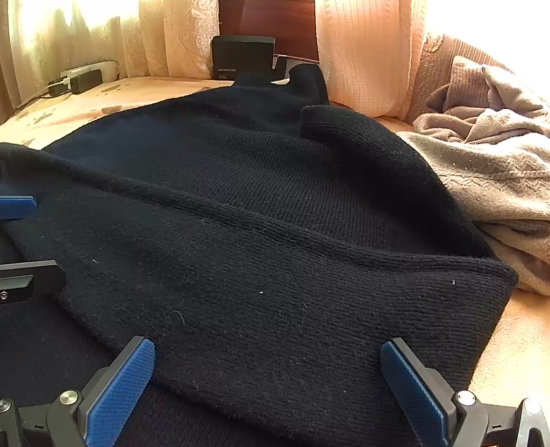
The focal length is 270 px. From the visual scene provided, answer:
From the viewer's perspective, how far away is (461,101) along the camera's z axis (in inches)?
9.92

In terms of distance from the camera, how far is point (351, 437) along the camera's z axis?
2.85 inches

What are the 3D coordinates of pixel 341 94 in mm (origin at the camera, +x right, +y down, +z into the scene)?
(82, -160, 303)

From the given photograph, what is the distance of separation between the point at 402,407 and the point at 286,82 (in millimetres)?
401

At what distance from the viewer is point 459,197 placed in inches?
6.09

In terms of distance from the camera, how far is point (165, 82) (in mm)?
397

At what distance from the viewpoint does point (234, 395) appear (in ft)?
0.272

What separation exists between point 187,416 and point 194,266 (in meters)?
0.068

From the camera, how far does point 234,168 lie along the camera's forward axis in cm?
19.6

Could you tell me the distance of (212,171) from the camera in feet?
0.630

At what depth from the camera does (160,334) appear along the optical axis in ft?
0.331

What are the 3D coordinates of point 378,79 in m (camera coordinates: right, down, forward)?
(0.129, -0.184, 0.291)

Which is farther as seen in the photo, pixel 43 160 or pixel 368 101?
pixel 368 101

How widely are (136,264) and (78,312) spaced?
1.55 inches

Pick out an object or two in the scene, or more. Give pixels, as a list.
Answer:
- beige garment (520, 179)

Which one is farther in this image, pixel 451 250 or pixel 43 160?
pixel 43 160

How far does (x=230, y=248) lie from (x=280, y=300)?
0.124ft

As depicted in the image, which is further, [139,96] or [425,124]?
[139,96]
